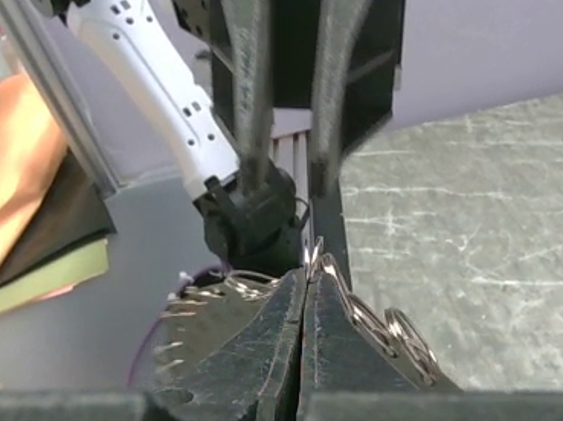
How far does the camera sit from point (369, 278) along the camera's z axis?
0.61m

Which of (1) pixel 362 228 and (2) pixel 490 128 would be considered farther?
(2) pixel 490 128

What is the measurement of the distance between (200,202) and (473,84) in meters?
0.46

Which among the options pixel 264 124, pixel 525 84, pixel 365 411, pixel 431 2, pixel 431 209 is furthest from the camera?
pixel 525 84

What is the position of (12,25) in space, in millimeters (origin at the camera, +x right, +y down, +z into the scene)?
(-322, -223, 744)

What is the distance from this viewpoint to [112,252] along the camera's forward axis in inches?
30.25

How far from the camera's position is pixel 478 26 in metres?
0.77

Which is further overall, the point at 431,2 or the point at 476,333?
the point at 431,2

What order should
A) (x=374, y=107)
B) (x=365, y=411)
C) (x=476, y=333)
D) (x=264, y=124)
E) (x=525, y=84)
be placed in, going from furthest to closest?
(x=525, y=84)
(x=476, y=333)
(x=374, y=107)
(x=264, y=124)
(x=365, y=411)

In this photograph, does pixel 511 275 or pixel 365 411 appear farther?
pixel 511 275

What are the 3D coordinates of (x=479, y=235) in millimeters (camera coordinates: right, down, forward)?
(208, 26, 616)

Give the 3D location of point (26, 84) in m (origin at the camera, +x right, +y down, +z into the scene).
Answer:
(-0.404, -0.201, 0.985)

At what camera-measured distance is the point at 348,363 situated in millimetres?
88

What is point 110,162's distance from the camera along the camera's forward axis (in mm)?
878

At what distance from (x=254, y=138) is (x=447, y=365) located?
40.7 cm

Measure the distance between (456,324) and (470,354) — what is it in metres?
0.04

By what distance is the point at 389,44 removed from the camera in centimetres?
20.2

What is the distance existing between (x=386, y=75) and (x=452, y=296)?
15.69 inches

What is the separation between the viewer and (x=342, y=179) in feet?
2.51

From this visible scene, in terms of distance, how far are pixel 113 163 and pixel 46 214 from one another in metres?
0.12

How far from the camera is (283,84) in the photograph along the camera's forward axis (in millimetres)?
221

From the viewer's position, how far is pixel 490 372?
0.49 metres

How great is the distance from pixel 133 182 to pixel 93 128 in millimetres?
95
